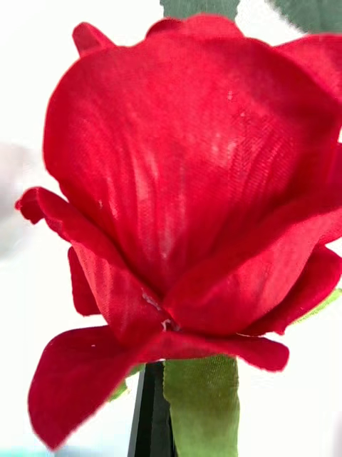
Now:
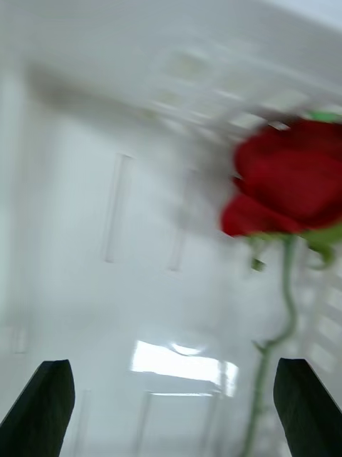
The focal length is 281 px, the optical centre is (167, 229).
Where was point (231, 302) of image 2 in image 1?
out of view
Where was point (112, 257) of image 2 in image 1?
out of view
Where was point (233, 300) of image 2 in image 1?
out of view
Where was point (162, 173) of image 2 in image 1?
out of view
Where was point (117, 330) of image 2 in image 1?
out of view
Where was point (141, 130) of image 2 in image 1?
out of view
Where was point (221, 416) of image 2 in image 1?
out of view
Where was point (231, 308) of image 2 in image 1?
out of view
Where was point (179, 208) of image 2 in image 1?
out of view
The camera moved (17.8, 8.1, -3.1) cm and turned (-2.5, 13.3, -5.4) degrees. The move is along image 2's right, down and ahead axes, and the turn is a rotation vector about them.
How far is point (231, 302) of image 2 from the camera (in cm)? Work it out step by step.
In image 1: out of view, so can't triangulate
Depth by eye ≈ 22.7 cm
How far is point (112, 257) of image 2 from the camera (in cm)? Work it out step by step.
In image 1: out of view, so can't triangulate
Depth by eye ≈ 20.0 cm
